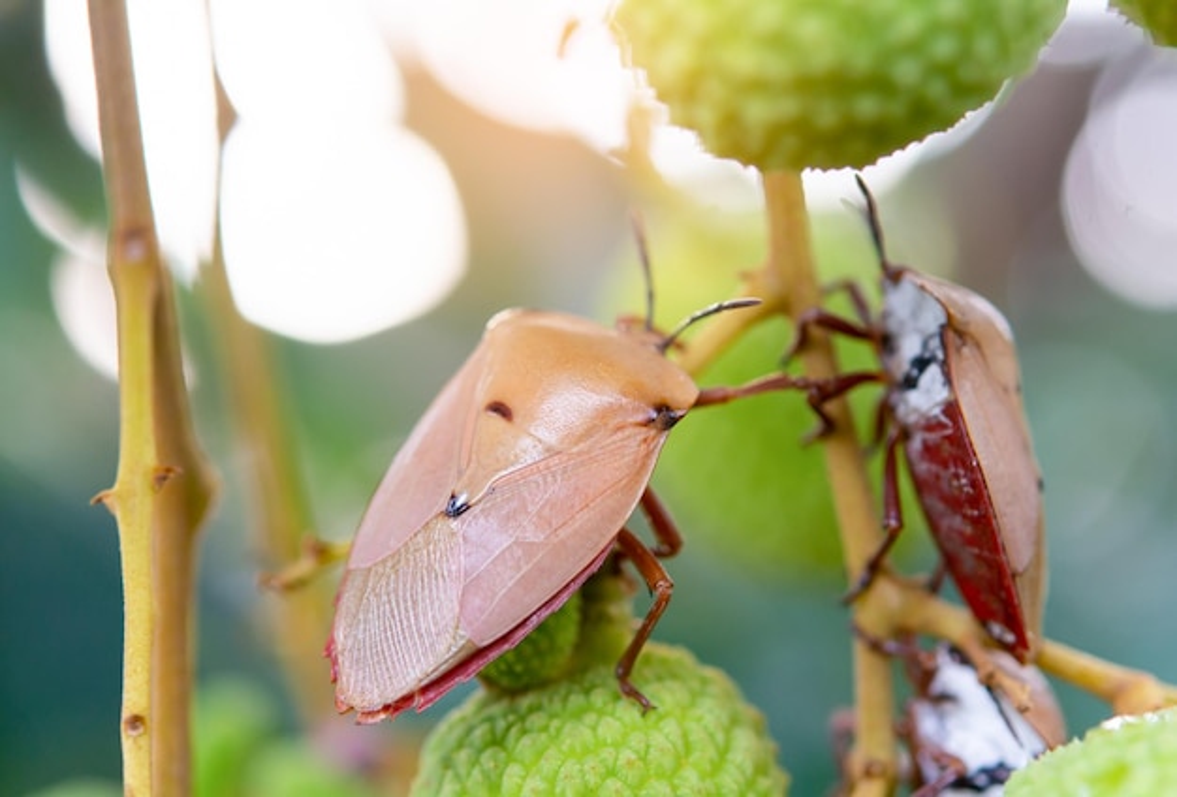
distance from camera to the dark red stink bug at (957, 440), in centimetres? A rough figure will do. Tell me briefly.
About 12 centimeters from the camera.

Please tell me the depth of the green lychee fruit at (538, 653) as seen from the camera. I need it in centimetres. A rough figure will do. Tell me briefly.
12 centimeters or so.

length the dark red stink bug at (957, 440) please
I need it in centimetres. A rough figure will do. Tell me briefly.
It measures roughly 3 centimeters.

